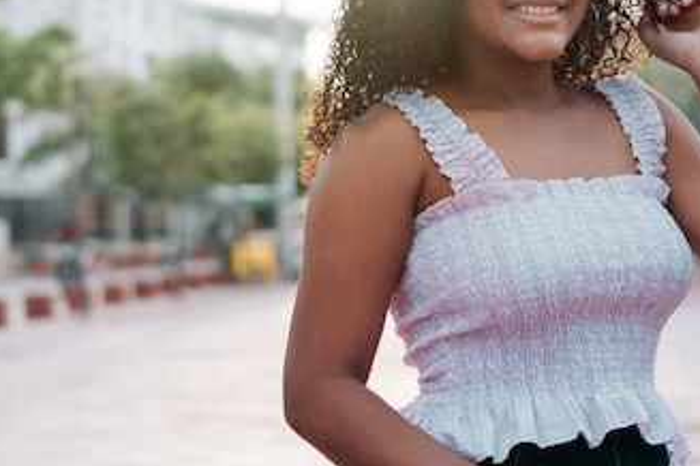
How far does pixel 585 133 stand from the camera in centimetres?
253

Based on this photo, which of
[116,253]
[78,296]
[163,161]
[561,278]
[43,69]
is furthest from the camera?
[116,253]

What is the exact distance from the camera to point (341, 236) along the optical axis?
2337 mm

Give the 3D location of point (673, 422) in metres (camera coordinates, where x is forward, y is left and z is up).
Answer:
(2.45, -0.38, -0.22)

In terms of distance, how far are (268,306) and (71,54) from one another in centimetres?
1143

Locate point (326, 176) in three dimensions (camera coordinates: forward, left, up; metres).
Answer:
(2.38, 0.03, 0.06)

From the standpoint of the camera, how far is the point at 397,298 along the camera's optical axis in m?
2.45

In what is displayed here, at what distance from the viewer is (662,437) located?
2.39m

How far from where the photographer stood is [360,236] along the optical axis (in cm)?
234

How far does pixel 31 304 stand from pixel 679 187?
27.1 meters

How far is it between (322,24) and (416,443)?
0.88 meters

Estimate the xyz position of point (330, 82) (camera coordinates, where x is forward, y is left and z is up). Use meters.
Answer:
(2.61, 0.02, 0.19)

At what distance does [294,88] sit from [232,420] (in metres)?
66.2

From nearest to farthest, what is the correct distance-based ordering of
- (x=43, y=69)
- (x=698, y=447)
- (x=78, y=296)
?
(x=698, y=447), (x=43, y=69), (x=78, y=296)

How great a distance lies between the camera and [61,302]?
36242 millimetres

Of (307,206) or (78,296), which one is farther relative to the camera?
(78,296)

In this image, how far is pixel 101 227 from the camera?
68217 millimetres

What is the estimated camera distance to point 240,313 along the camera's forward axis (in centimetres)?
3170

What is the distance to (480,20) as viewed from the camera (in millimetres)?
2490

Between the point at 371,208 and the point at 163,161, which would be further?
the point at 163,161

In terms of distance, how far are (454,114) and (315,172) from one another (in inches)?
7.4

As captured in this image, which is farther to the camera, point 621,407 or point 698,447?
point 698,447

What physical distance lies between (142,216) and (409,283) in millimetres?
68591
